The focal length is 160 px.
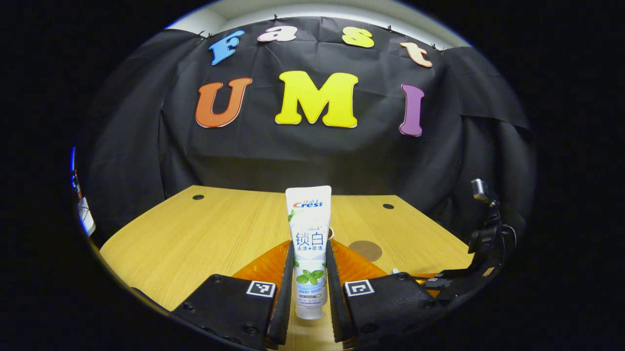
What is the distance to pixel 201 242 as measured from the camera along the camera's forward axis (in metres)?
0.278

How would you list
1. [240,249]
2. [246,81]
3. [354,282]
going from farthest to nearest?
[246,81] → [240,249] → [354,282]

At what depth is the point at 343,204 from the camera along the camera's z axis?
0.569 meters

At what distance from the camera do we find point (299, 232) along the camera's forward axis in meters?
0.135

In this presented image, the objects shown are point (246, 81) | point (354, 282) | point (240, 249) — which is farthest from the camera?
point (246, 81)

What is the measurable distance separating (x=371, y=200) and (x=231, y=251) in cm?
56.8

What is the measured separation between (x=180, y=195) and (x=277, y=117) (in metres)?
0.552

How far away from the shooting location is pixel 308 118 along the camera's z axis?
0.604m

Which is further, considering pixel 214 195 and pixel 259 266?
pixel 214 195

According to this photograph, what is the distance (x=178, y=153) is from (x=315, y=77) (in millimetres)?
780

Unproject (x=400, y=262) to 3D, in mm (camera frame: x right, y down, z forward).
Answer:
(204, 214, 264)

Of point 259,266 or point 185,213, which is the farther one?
point 185,213

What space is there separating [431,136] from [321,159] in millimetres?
577

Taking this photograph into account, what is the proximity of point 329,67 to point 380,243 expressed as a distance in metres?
0.790

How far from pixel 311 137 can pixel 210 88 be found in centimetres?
57.6

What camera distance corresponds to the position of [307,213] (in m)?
0.138

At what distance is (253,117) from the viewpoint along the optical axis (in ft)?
1.901

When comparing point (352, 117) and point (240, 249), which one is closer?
point (240, 249)

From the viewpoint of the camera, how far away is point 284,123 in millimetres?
603

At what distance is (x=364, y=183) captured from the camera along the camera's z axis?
2.353 ft

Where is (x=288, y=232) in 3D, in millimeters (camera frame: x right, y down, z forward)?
(-59, 157, 385)

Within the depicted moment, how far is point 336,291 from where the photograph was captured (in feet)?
0.220

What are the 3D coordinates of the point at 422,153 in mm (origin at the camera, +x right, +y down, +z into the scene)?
(550, -148, 620)
